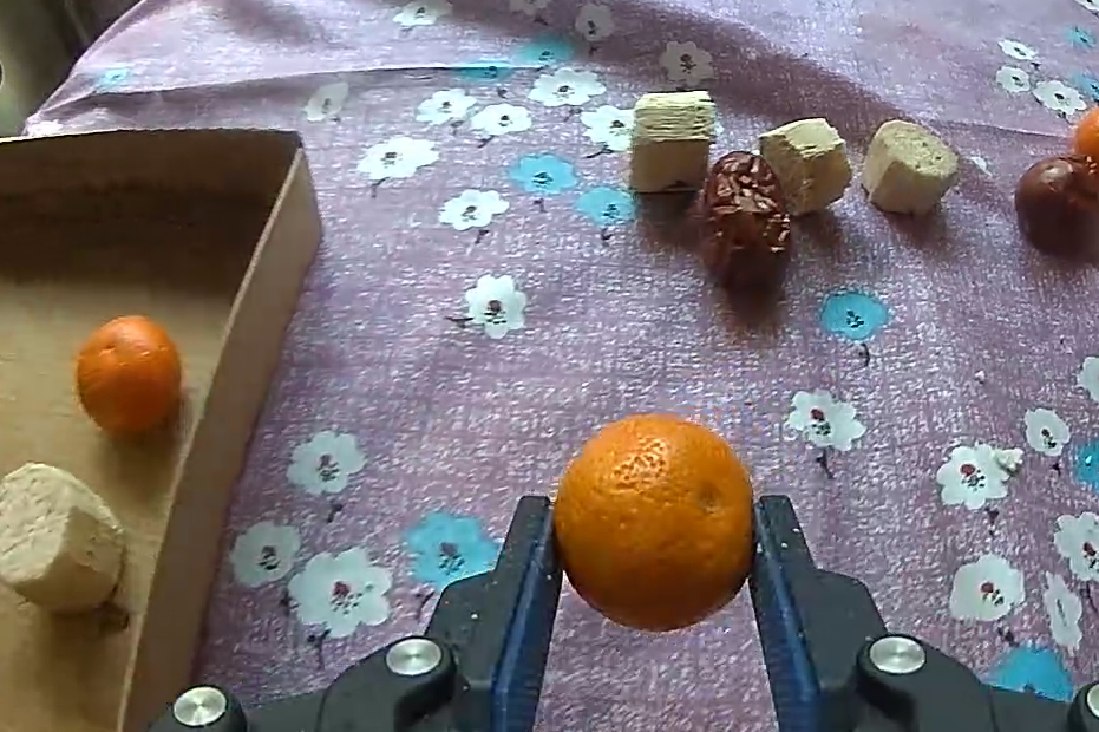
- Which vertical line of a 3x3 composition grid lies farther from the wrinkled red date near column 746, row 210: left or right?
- Left.
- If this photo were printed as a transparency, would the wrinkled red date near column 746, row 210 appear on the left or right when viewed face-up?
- Right.
